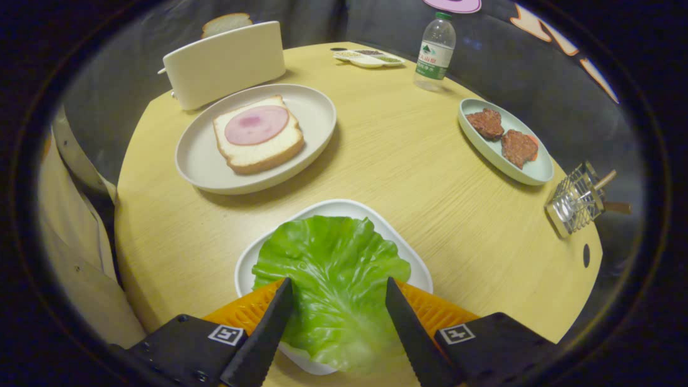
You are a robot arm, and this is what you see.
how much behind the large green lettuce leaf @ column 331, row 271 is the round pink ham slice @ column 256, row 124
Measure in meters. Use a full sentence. The difference in camera distance, the round pink ham slice @ column 256, row 124 minus the large green lettuce leaf @ column 331, row 271, is 0.08 m.
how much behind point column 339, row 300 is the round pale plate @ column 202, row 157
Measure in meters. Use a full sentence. The difference in camera distance, the round pale plate @ column 202, row 157 minus point column 339, row 300, is 0.08 m.
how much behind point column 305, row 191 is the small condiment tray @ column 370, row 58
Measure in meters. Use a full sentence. The difference in camera distance, the small condiment tray @ column 370, row 58 minus point column 305, row 191, is 0.21 m.
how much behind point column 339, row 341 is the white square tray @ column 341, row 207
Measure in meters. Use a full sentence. The difference in camera distance, the white square tray @ column 341, row 207 minus point column 339, row 341, is 0.09 m.
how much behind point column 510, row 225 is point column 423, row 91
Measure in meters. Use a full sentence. The difference in camera distance, point column 423, row 91 minus point column 510, row 225, is 0.15 m.
